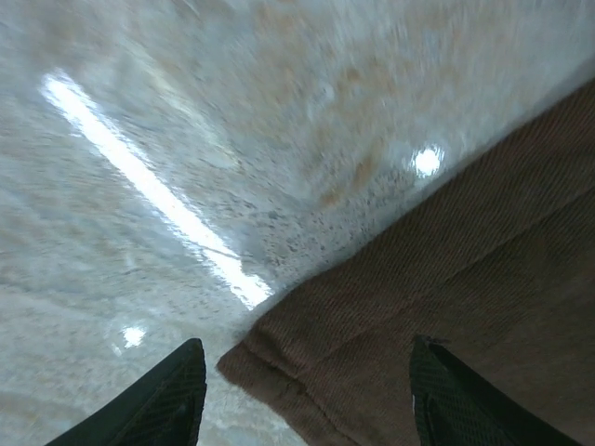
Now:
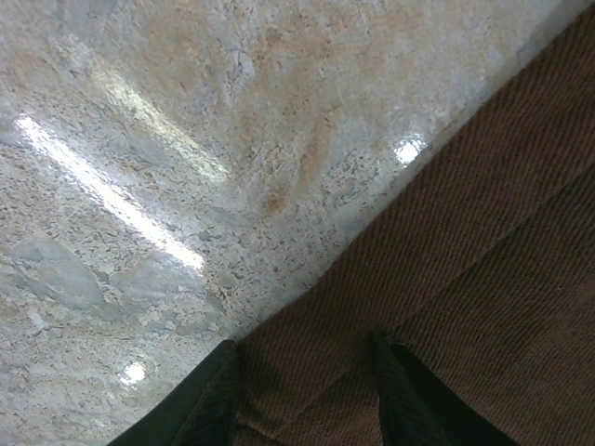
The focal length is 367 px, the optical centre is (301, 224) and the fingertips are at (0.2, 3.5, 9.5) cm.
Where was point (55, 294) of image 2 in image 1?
[147, 243]
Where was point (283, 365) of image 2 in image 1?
[313, 320]
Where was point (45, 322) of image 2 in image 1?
[135, 265]
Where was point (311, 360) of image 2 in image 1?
[336, 318]
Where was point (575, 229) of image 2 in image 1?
[558, 245]
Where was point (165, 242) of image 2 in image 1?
[241, 215]
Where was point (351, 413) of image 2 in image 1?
[359, 365]
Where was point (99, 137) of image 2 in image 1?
[207, 129]
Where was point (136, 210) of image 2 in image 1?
[224, 188]
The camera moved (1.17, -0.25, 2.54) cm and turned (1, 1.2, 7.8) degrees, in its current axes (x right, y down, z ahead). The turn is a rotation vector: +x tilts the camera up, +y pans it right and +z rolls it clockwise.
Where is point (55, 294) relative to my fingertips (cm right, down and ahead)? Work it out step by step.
In image 1: (147, 243)
Lens distortion: small
With the camera's turn undone = (147, 243) rotated by (-1, -1.2, -7.8) degrees = (142, 271)
Parallax in x = 142 - 55 = 87 px
Pixels from centre = 142 - 301 = -159 px
Depth = (focal length × move right - pixels from centre × move ahead) / parallax = (367 × 1.17 - (-159) × 2.54) / 87 = (429.39 - (-403.86)) / 87 = 833.25 / 87 = 9.6 cm
Right of the camera = (x - centre x) × depth / focal length = (55 - 301) × 9.6 / 367 = -6.4 cm
Down from the camera = (y - centre y) × depth / focal length = (294 - 224) × 9.6 / 367 = 1.8 cm
From the fingertips = (right, down, depth) - fingertips = (-6.4, 1.8, 9.6) - (0.2, 3.5, 9.5) = (-6.6, -1.7, 0.1) cm
Is that point where the fingertips would close? no
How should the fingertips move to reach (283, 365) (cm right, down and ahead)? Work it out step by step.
In image 1: (313, 320)
Lens distortion: small
With the camera's turn undone = (313, 320) rotated by (-1, -1.2, -7.8) degrees = (319, 325)
Parallax in y = 325 - 365 = -40 px
Pixels from centre = 325 - 224 = 101 px
Depth = (focal length × move down - pixels from centre × move ahead) / parallax = (367 × (-0.25) - 101 × 2.54) / (-40) = (-91.75 - 256.54) / (-40) = -348.29 / (-40) = 8.7 cm
Right of the camera = (x - centre x) × depth / focal length = (283 - 301) × 8.7 / 367 = -0.4 cm
Down from the camera = (y - centre y) × depth / focal length = (365 - 224) × 8.7 / 367 = 3.3 cm
From the fingertips = (right, down, depth) - fingertips = (-0.4, 3.3, 8.7) - (0.2, 3.5, 9.5) = (-0.6, -0.2, -0.8) cm
Is that point where the fingertips would close? yes
